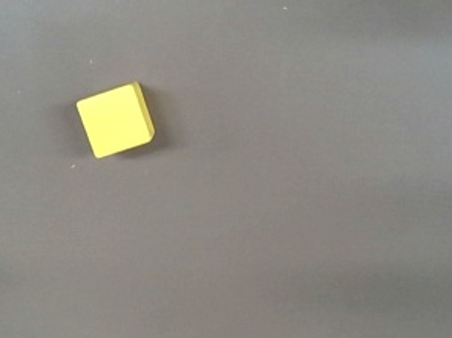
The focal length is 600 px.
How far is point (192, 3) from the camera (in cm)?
49.9
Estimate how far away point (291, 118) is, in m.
0.52
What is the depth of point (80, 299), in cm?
56.7
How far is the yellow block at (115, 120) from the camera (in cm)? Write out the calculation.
Real span ≈ 5.4 cm
Endpoints: (85, 131), (149, 110)
Span in pixels = √((149 - 85)² + (131 - 110)²) = 67 px
Depth = focal length · real span / span in pixels = 600 · 5.4 / 67 = 48.4 cm
